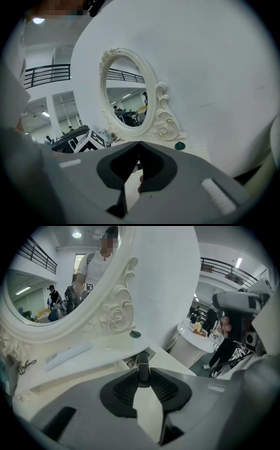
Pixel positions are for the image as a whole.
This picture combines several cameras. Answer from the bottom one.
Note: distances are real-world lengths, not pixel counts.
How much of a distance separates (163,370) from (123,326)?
0.255 metres

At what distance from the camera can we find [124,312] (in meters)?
0.259

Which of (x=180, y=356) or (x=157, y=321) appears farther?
(x=180, y=356)

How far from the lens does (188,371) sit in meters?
0.287

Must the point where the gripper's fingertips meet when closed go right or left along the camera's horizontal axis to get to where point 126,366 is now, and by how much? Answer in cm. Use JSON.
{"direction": "left", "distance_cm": 6.0}

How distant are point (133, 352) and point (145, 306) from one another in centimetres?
27.9

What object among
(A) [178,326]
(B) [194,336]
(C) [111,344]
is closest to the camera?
(C) [111,344]

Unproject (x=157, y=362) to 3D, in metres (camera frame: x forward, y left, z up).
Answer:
(0.319, -0.078, -0.129)

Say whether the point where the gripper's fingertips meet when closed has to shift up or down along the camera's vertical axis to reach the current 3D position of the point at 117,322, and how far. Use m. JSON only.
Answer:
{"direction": "up", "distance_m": 0.110}

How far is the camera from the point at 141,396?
18.0 centimetres

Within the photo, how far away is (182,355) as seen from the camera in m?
0.767

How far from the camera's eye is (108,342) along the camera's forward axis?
242 millimetres

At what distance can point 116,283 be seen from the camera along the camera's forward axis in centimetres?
17.9

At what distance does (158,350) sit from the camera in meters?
0.394

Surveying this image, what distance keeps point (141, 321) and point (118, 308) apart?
20.5 centimetres

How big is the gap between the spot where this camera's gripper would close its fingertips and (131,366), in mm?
157

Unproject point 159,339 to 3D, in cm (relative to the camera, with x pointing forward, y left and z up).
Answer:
(76.3, -20.1, -3.2)

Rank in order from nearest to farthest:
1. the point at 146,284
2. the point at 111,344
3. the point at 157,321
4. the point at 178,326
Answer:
the point at 111,344, the point at 146,284, the point at 157,321, the point at 178,326

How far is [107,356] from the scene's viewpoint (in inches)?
7.50

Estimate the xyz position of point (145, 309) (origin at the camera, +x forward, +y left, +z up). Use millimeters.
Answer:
(386, -19, 168)

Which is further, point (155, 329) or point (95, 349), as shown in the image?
point (155, 329)

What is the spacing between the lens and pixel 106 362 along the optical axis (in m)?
0.176

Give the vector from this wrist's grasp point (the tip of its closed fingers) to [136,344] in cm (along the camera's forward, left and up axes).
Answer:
(15.9, 3.3, 2.2)

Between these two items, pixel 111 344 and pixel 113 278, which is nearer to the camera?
pixel 113 278

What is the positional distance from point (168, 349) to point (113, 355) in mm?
1384

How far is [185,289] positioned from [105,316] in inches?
35.16

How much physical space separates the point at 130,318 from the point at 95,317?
147 millimetres
